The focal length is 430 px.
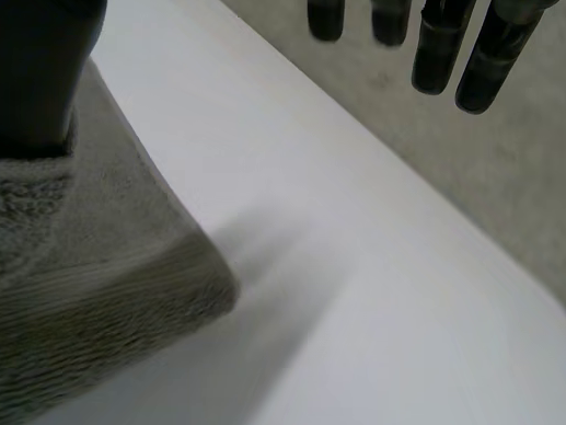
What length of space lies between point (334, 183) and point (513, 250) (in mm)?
341

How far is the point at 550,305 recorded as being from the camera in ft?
2.013

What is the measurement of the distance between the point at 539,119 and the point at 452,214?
17.7 cm

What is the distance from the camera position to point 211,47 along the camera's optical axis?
0.576m

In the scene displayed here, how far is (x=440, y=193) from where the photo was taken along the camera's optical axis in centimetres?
67.0

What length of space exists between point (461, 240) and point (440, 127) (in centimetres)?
17.4

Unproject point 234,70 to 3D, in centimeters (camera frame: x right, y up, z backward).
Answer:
(-6.2, 18.5, -56.4)

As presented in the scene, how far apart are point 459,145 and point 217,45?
14.96 inches

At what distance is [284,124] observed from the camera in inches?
21.20

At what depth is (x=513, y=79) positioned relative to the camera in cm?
57.7

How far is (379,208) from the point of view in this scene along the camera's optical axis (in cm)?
52.8

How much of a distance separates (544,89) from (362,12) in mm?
281

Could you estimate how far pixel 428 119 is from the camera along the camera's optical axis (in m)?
0.645

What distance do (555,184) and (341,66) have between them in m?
0.364

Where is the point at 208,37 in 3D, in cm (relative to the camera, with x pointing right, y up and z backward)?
(-10.1, 23.9, -59.2)

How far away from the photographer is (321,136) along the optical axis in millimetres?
577

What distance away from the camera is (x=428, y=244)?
53.5cm

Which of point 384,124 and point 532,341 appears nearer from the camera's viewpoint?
point 532,341

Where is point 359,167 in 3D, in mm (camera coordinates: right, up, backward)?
(104, 61, -579)

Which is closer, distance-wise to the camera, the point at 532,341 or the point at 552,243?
the point at 532,341
